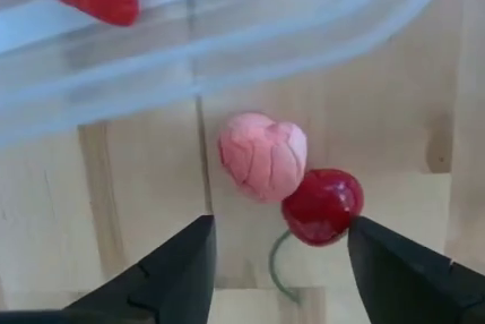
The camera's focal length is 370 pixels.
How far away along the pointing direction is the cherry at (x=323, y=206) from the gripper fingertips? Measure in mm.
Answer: 9 mm
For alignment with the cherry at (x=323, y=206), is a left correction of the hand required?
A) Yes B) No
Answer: B
